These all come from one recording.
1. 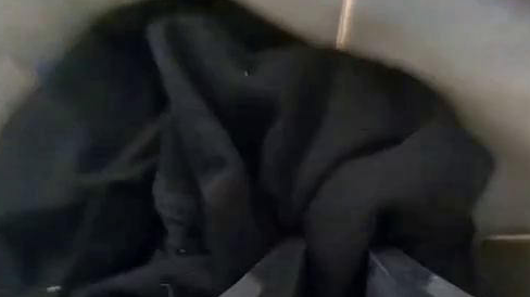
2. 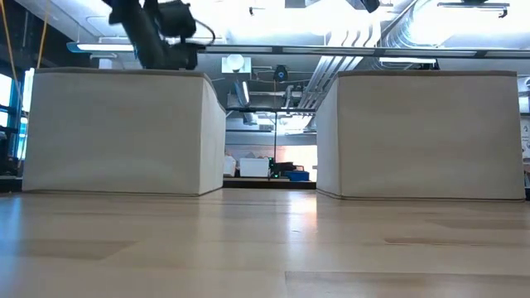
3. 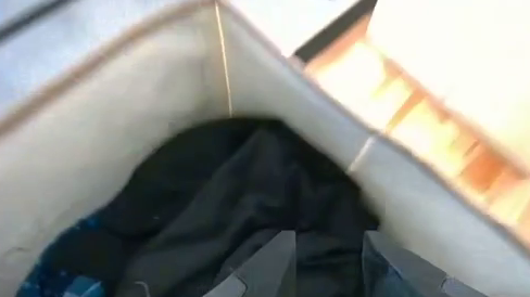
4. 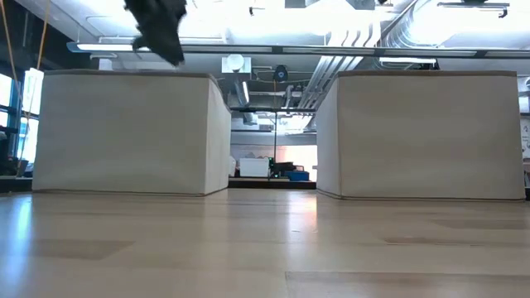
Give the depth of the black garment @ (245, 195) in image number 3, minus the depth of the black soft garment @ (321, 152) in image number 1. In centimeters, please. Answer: 15
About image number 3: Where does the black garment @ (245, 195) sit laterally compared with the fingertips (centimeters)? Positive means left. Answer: 5
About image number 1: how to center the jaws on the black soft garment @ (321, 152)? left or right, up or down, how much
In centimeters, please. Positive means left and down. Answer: (0, -3)
